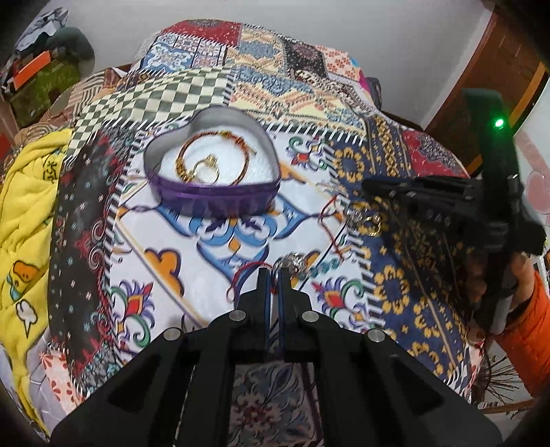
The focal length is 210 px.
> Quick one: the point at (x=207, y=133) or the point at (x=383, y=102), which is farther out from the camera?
The point at (x=383, y=102)
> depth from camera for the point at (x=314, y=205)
7.0 inches
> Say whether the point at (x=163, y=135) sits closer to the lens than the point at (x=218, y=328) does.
No
